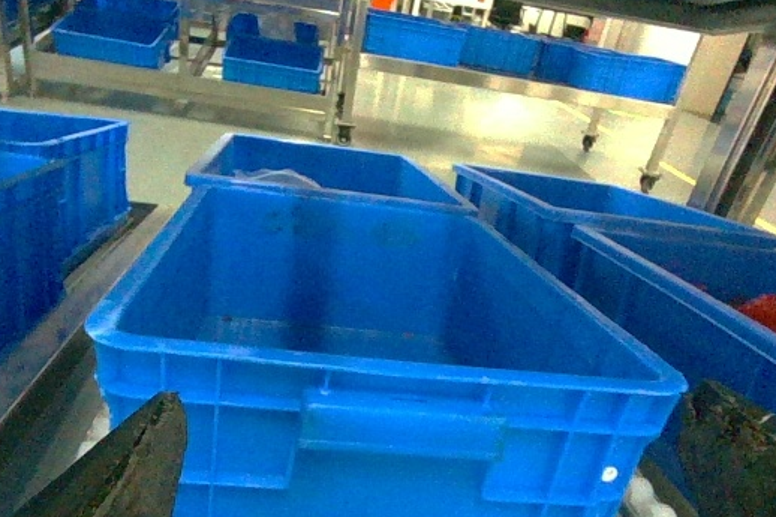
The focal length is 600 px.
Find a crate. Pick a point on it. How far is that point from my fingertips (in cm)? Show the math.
Where the fingertips would meet: at (401, 450), depth: about 10.1 cm
Crate: at (367, 379), depth: about 29.0 cm
Forward = object depth - fingertip depth = 29.0 - 10.1 = 18.9 cm
Right of the fingertips: about 0.1 cm
Down from the fingertips: about 0.8 cm
Straight-line distance = sqrt(forward^2 + right^2 + down^2) = sqrt(18.9^2 + 0.1^2 + 0.8^2) = 18.9 cm
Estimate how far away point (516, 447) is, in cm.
31.9
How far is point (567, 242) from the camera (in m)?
0.78
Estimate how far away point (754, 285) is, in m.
0.79
